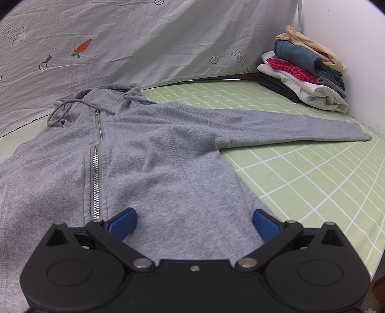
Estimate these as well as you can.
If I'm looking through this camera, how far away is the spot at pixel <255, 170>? That's 214 mm.
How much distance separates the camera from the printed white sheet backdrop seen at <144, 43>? About 437 mm from the camera.
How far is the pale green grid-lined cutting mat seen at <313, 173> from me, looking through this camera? Estimated at 214 mm.
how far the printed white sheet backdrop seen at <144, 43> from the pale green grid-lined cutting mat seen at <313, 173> Around 551 mm, point to point.
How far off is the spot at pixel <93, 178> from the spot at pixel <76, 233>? Estimated: 102 mm.
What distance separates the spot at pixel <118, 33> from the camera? Somewhere near 393 mm.
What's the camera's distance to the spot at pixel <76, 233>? Close to 73 mm.
